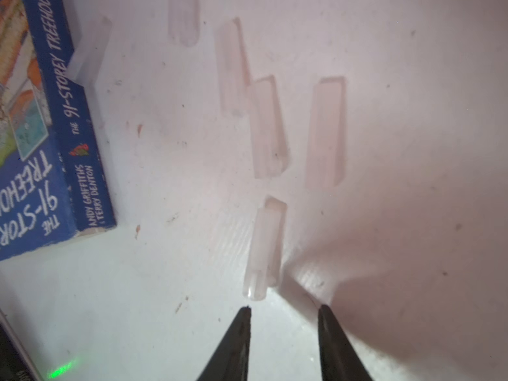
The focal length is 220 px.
<question>does the tool need to go right to center on the blue book near (48, 204)
1) Yes
2) No</question>
<answer>2</answer>
<question>Where does the blue book near (48, 204) lie vertically with respect to the gripper's line of approach, according to the wrist camera?</question>
<answer>Up: 1.6 centimetres.</answer>
<question>How far ahead along the tool axis is the blue book near (48, 204) from the TCP?
1) 6.5 centimetres
2) 1.8 centimetres
3) 3.4 centimetres</question>
<answer>1</answer>
